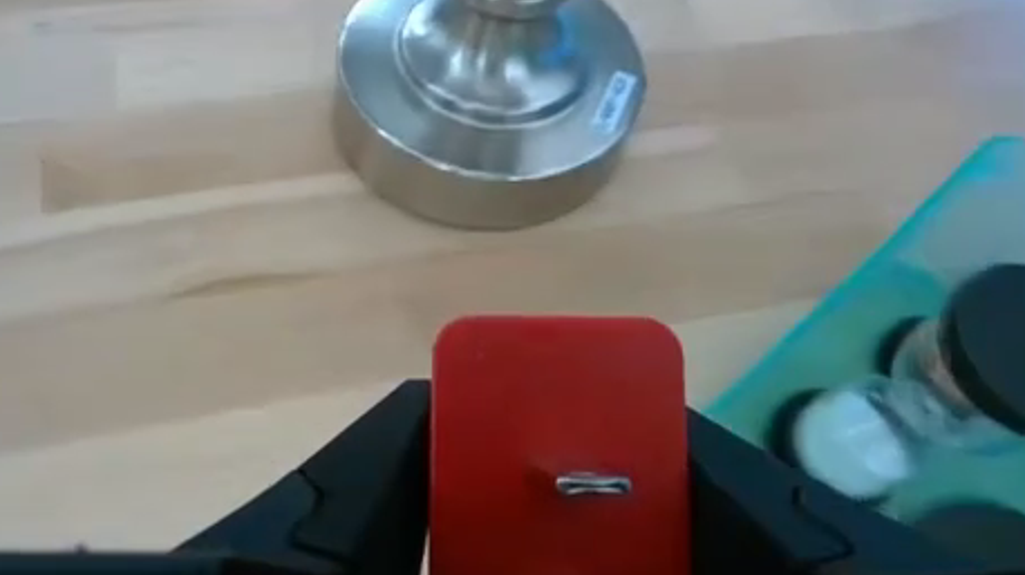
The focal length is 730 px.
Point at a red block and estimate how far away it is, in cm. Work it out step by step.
Position in the image: (556, 388)
Endpoints: (430, 500), (688, 500)
Size in the image = 688 − 430 = 258 px
Physical size ≈ 2.8 cm
Distance from the camera = focal length × physical size ÷ size in the image = 730 × 2.8 ÷ 258 = 7.9 cm
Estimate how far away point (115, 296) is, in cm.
26.4
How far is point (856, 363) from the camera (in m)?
0.274
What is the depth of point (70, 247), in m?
0.271
